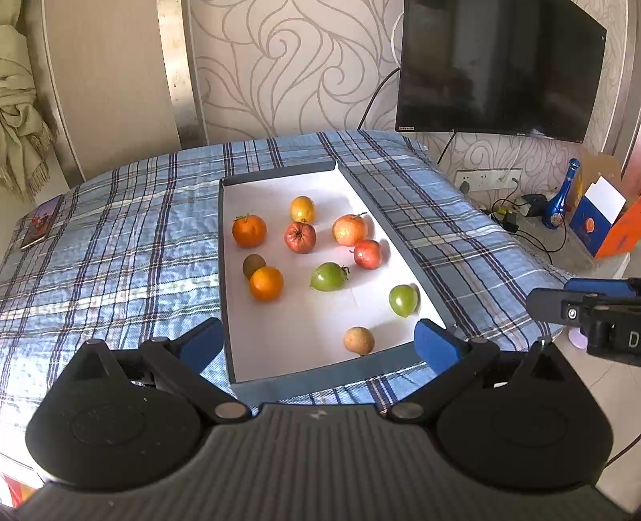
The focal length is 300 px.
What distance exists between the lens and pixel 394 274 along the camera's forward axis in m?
0.294

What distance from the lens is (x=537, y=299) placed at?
13.9 cm

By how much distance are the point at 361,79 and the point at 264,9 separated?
11.31 inches

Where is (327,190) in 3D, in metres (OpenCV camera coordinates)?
(0.011, -0.086, 0.418)

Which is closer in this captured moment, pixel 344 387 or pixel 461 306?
pixel 344 387

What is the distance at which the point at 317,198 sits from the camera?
408mm

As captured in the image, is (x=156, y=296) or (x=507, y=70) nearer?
(x=156, y=296)

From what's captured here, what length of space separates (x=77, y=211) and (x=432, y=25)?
0.823 meters

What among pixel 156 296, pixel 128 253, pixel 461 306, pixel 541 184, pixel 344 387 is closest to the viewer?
pixel 344 387

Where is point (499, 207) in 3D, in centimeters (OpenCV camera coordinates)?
(70.6, -17.3, 101.2)

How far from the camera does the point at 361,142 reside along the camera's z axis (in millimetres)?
548

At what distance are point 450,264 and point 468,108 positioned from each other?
22.42 inches

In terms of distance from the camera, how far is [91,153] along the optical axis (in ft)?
1.717

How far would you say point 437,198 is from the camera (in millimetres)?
419

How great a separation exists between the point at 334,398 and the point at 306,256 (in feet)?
0.526

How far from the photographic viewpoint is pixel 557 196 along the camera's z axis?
2.913ft

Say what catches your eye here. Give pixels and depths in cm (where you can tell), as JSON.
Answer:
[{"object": "yellow fruit", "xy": [303, 209], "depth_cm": 34.9}, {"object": "dark red fruit", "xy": [299, 237], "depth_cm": 30.3}, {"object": "shallow tray", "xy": [321, 379], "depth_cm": 19.5}, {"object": "wall TV", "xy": [497, 68], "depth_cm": 57.2}, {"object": "blue plaid bedspread", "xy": [120, 257], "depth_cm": 33.4}, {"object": "phone-like slab", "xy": [40, 221]}]

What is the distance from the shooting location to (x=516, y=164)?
35.78 inches
